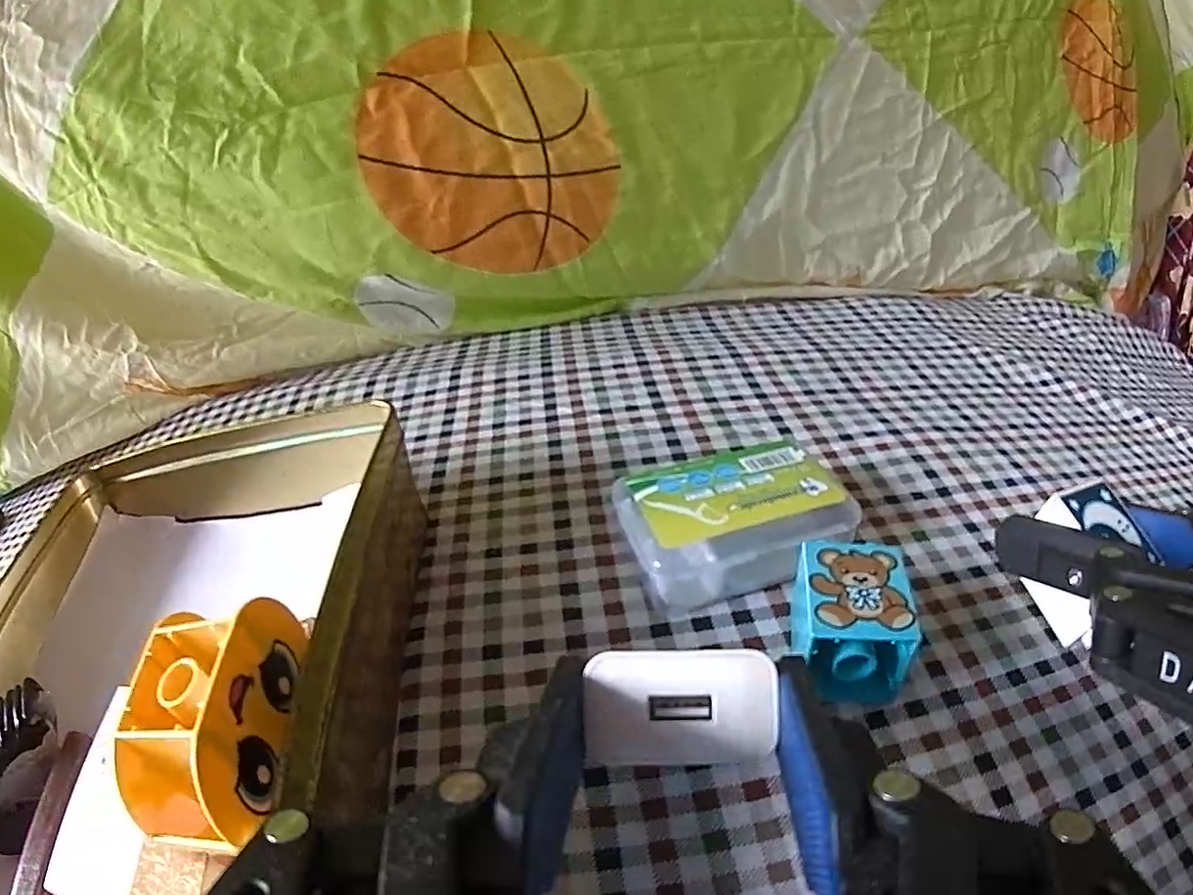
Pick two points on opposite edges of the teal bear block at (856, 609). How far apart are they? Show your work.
Physical size ≈ 4.9 cm
Endpoints: (853, 705), (859, 541)
Size in the image = √((859 - 853)² + (705 - 541)²) = 164 px
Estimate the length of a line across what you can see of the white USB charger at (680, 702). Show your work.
Physical size ≈ 2.2 cm
Endpoints: (680, 650), (680, 765)
Size in the image = 765 - 650 = 115 px
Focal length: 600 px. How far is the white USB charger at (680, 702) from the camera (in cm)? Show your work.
Distance = focal length × physical size / size in the image = 600 × 2.2 / 115 = 11.5 cm
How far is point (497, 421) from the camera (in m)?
0.29
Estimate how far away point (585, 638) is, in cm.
18.7
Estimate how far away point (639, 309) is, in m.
0.39
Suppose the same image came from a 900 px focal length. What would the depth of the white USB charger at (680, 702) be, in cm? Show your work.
Distance = focal length × physical size / size in the image = 900 × 2.2 / 115 = 17.2 cm
